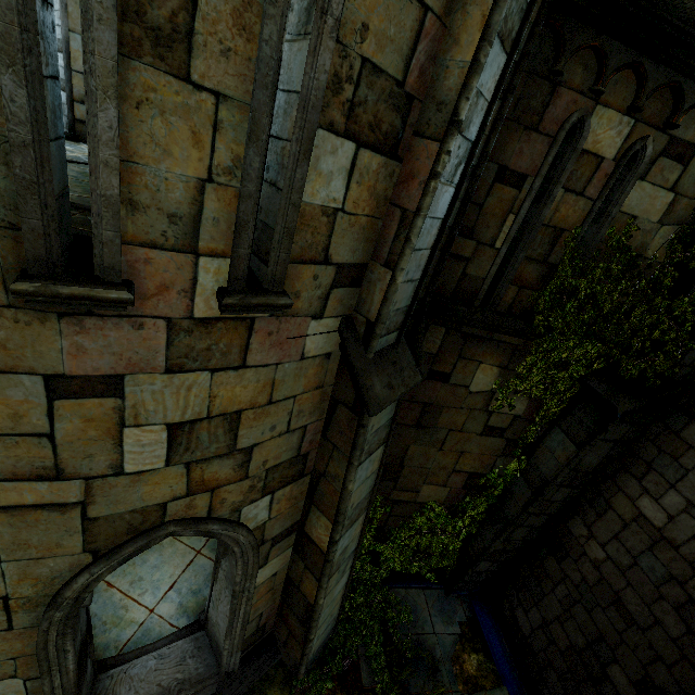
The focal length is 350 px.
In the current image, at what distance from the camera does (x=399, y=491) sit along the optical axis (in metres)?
6.49

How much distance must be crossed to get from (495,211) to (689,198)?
2731 millimetres

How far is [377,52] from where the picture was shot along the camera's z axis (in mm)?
2158

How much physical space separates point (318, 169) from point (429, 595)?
819 cm

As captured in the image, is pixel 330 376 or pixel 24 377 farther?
pixel 330 376

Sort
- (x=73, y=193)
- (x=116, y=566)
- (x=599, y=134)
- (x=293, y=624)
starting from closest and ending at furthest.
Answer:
(x=116, y=566) < (x=599, y=134) < (x=73, y=193) < (x=293, y=624)

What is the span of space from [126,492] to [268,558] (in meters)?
2.48

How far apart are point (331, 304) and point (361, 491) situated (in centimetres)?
249

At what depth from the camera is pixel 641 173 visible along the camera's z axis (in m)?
4.41

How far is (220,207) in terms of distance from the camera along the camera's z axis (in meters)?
2.08

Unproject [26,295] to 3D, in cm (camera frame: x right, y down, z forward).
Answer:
(-165, -26, 179)

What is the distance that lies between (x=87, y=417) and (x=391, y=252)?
2.59 meters

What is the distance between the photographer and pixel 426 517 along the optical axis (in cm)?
692

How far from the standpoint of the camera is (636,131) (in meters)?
4.19

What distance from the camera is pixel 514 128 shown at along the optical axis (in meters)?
4.01

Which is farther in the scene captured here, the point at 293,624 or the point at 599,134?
the point at 293,624

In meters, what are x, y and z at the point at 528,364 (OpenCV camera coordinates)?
(2.85, 0.26, 5.47)

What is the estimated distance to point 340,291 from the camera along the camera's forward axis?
311cm

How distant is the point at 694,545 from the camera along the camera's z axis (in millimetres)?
4512

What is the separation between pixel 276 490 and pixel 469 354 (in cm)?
345

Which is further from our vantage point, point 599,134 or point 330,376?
point 599,134

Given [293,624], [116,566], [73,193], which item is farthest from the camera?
[293,624]

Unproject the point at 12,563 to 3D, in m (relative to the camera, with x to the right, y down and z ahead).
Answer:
(-2.62, 1.69, 2.72)
